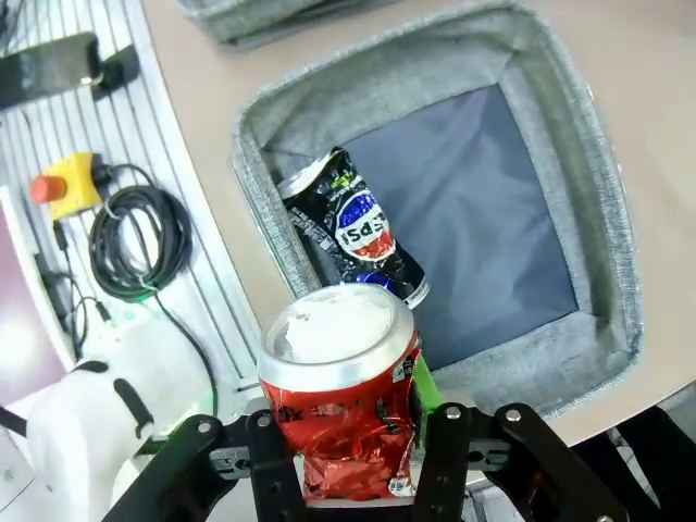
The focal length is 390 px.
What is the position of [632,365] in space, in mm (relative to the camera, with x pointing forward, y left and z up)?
(238, -218, -74)

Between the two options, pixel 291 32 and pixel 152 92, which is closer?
pixel 291 32

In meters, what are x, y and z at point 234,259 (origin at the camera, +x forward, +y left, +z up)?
(0.330, 0.099, 0.008)

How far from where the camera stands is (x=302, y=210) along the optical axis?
0.262m

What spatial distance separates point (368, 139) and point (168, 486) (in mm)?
270

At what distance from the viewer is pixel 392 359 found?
0.349 feet

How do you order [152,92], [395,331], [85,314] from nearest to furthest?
[395,331]
[152,92]
[85,314]

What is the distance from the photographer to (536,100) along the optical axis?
262mm

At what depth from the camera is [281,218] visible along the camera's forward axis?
245 mm

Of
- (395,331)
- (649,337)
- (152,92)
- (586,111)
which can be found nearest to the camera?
(395,331)

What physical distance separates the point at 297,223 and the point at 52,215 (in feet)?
1.304

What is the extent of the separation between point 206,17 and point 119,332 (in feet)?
1.213

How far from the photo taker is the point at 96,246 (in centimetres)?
46.2

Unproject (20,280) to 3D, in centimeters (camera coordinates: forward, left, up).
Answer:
(44.2, 49.6, -1.7)

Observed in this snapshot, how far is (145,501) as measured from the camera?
73 millimetres

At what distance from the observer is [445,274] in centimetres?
30.7

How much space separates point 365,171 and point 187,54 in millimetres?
196

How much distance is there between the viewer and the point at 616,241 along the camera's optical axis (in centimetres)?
22.8

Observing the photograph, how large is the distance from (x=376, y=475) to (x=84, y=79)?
519 millimetres

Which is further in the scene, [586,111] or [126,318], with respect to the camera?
[126,318]

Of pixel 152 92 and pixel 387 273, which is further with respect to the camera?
pixel 152 92

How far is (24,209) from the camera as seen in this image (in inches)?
18.71

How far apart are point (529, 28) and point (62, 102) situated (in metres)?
0.620
